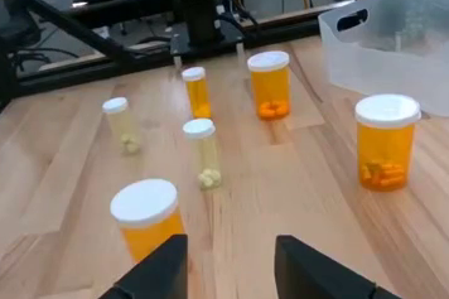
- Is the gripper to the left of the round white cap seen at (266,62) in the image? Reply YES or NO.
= YES
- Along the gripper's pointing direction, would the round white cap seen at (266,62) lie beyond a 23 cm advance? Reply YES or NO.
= YES
